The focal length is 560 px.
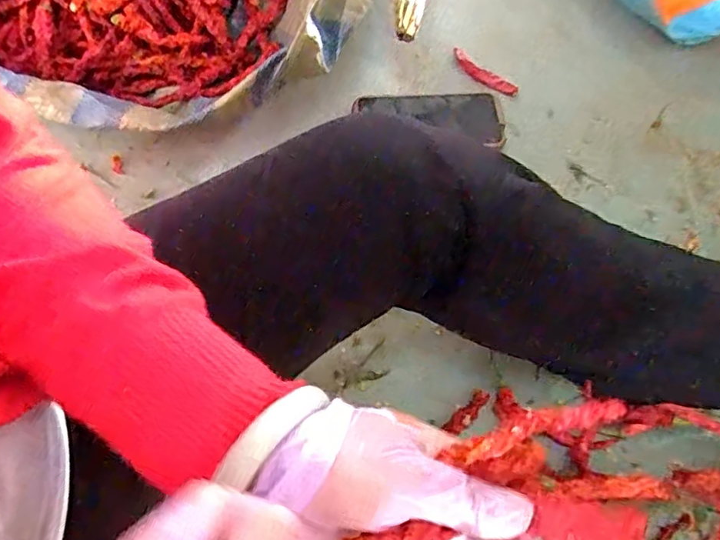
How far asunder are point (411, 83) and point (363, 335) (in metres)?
0.349

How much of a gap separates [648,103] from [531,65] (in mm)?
177

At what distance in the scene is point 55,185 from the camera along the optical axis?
0.274 metres

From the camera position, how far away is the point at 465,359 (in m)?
0.502

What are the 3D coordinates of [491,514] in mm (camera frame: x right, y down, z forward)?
(55, 102, 240)

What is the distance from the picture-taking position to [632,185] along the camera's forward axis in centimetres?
60.9

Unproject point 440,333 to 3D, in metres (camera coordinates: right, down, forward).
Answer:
(0.069, 0.056, 0.500)

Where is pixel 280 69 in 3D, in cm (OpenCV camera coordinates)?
(-8.1, -20.1, 55.7)

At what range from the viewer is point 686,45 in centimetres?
69.0

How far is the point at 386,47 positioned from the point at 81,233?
54.5 centimetres

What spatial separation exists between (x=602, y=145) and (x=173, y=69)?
0.475 meters

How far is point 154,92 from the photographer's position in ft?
1.957

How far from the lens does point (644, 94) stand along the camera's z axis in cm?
66.1

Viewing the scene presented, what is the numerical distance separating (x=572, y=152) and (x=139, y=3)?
19.90 inches

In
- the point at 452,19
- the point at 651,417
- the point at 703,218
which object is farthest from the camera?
the point at 452,19

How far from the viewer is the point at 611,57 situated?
2.351 feet

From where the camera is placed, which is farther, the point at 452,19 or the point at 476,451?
the point at 452,19

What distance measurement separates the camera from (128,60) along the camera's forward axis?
599 millimetres

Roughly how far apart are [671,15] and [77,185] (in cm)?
68.2

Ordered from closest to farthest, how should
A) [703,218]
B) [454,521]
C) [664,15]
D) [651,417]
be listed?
[454,521] < [651,417] < [703,218] < [664,15]

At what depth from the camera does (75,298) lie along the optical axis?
0.241 meters

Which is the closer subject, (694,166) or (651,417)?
(651,417)

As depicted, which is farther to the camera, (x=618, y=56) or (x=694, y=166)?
(x=618, y=56)
